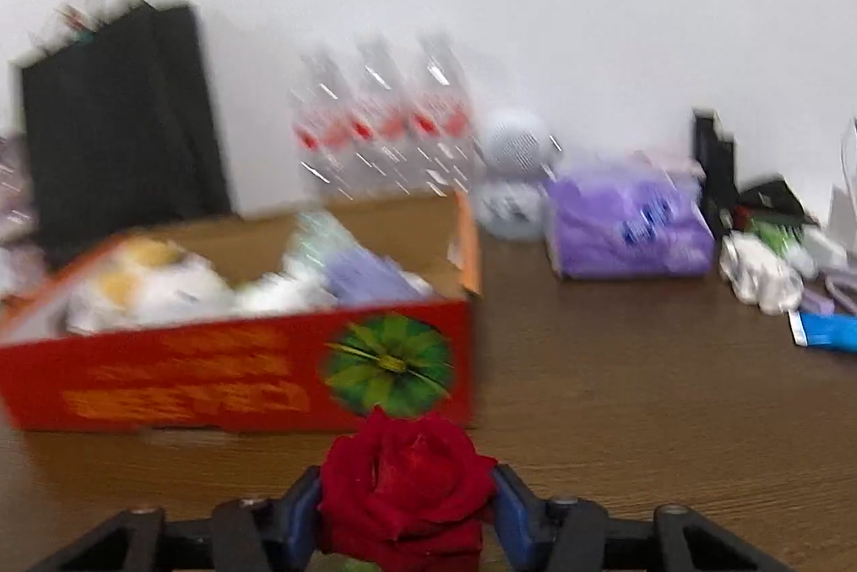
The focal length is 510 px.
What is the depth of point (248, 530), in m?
0.08
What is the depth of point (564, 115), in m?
0.50
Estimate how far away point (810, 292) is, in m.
0.30
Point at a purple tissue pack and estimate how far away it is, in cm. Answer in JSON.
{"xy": [617, 219], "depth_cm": 37.1}
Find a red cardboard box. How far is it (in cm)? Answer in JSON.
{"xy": [312, 369], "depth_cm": 23.1}
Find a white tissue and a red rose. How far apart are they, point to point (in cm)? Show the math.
White tissue: pixel (760, 277), depth: about 31.6 cm
Red rose: pixel (406, 489), depth: about 11.3 cm
Difference in the image plane: about 28.4 cm
Depth difference = 31.6 - 11.3 = 20.3 cm
Straight-line distance = sqrt(difference in the image plane^2 + depth difference^2) = sqrt(28.4^2 + 20.3^2) = 34.9 cm
